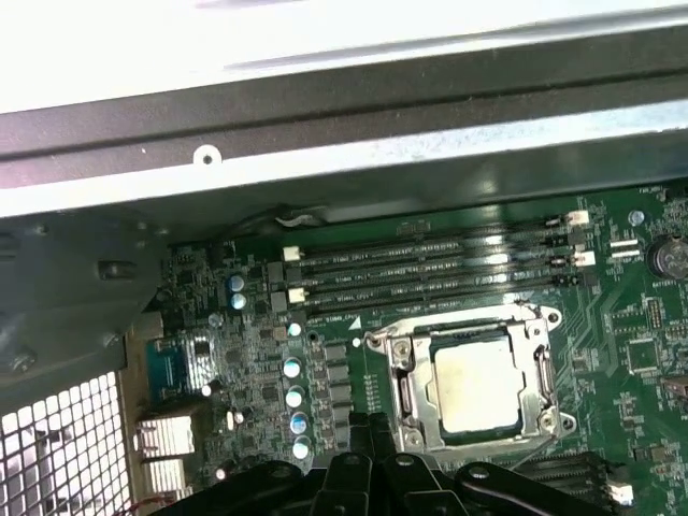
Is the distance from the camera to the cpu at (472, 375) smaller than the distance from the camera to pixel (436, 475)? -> No.
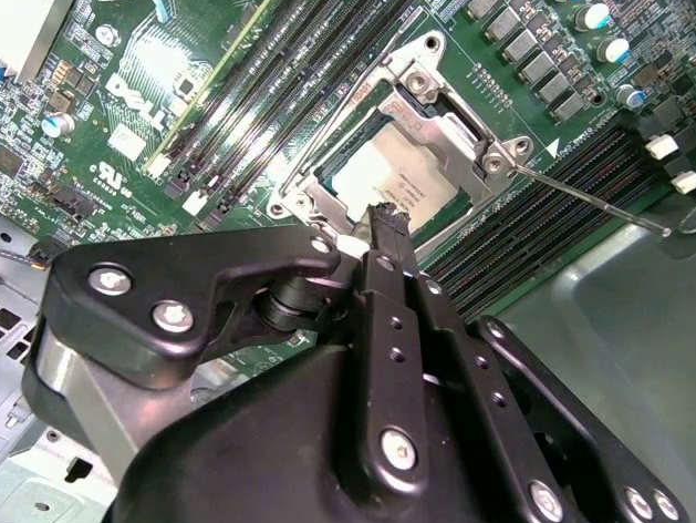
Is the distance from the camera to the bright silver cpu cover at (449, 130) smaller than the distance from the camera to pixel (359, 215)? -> Yes.
